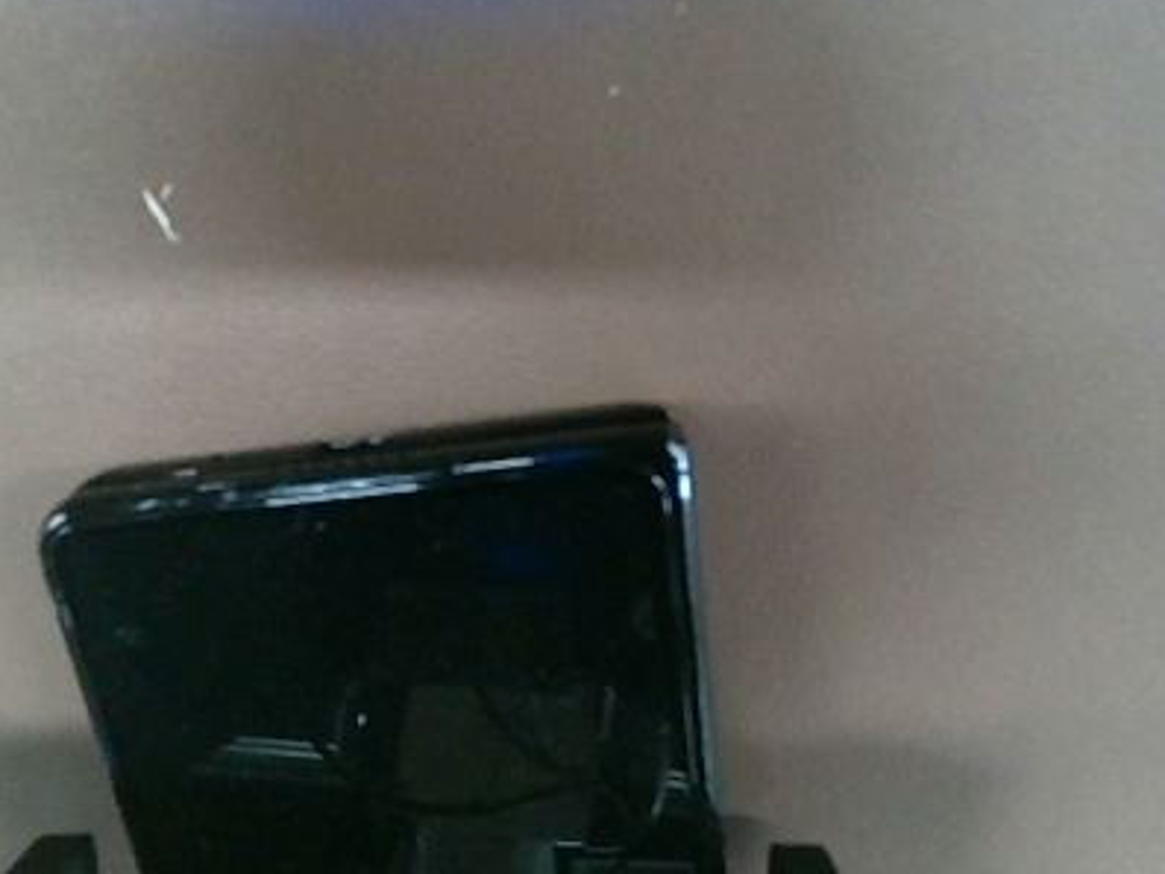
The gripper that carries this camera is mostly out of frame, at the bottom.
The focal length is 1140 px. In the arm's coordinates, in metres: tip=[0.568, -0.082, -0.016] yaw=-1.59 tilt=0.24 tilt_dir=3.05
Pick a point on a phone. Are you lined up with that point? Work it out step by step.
Phone: at (388, 670)
Where the gripper would land: (443, 869)
Gap right in the picture ≈ -0.003 m
Gap up in the picture ≈ 0.048 m
Picture right, in the arm's axes = (cos(yaw), sin(yaw)) = (cos(-1.59), sin(-1.59)) = (-0.019, -1.000)
Picture up, in the arm's axes = (-sin(yaw), cos(yaw)) = (1.000, -0.019)
Move = gap right × picture right + gap up × picture up = -0.003 × (-0.019, -1.000) + 0.048 × (1.000, -0.019) = (0.048, 0.002) m
New position = tip + move = (0.568, -0.082) + (0.048, 0.002) = (0.616, -0.080) m
Distance to move = √(0.048² + 0.002²) = 0.048 m
Lined up (within 0.02 m)? 0.048 ≥ 0.02, so no
